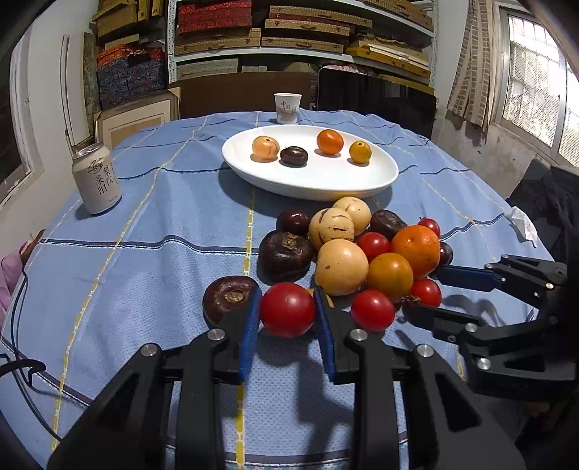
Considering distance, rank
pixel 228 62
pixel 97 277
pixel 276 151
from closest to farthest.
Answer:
pixel 97 277
pixel 276 151
pixel 228 62

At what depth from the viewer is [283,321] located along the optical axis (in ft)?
0.344

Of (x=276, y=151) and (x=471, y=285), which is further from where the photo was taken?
(x=276, y=151)

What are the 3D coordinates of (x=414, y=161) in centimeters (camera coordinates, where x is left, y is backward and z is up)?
(-24.8, -36.1, 15.0)

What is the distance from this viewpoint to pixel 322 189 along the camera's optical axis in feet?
0.689

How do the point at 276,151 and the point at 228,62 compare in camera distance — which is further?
the point at 228,62

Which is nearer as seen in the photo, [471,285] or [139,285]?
[471,285]

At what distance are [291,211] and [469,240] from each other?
233 millimetres

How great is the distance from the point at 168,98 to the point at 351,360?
1.479 meters

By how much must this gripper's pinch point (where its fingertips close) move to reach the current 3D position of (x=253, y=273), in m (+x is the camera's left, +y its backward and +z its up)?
(0.026, -0.047, 0.007)

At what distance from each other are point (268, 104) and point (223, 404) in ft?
4.726

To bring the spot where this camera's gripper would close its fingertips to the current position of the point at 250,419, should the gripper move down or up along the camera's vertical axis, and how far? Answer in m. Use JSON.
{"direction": "down", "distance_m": 0.067}

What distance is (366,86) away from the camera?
111.6 cm

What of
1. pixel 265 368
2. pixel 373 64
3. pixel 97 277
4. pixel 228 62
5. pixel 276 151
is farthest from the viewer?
pixel 373 64

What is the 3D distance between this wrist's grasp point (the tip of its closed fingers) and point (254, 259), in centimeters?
6.7

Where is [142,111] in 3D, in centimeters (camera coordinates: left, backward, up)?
(88.2, -99.5, 78.0)

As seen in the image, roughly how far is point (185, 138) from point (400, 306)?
520mm

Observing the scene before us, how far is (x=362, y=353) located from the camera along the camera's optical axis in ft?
0.220

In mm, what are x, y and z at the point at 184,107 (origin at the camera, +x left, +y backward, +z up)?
(626, -1093, 808)

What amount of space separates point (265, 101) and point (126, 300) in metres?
1.375

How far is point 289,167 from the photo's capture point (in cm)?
30.7

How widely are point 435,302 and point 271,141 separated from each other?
11.46 inches

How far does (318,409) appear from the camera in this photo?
0.100 m

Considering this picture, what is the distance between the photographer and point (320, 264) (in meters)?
0.151

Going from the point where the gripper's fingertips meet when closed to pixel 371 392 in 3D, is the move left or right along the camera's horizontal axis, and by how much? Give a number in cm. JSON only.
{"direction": "right", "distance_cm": 2.5}

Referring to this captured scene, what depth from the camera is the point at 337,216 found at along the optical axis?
177 mm

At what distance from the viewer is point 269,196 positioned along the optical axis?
262mm
